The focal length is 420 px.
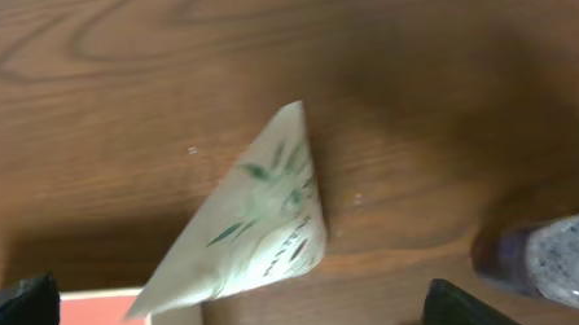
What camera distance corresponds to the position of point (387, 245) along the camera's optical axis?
1.006 ft

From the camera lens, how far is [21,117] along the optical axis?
0.37 meters

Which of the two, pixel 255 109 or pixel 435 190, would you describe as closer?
pixel 435 190

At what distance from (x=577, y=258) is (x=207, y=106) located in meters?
0.26

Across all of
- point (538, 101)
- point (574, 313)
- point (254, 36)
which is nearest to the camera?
point (574, 313)

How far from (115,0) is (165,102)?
4.81 inches

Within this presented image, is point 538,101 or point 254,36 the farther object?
point 254,36

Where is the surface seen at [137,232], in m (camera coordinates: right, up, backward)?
(-0.124, -0.057, -0.331)

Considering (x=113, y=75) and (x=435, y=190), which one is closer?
(x=435, y=190)

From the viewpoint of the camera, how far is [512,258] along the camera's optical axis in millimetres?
230

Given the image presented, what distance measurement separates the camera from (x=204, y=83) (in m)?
0.35

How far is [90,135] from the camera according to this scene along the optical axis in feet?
1.17

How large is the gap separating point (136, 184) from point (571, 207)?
0.31m

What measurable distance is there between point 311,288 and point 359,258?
1.58 inches

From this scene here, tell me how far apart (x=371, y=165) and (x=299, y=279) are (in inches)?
3.87

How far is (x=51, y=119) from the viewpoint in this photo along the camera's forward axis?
36.4cm

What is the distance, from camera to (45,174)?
1.158 ft

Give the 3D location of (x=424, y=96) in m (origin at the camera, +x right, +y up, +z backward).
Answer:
(0.098, 0.049, -0.326)

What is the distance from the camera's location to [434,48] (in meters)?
0.33

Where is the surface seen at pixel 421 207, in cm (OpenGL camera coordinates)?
(9.1, -3.2, -31.0)

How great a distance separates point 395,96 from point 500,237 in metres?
0.12

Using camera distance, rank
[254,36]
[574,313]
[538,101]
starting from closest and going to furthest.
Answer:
[574,313] < [538,101] < [254,36]

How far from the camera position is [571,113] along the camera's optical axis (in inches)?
12.25
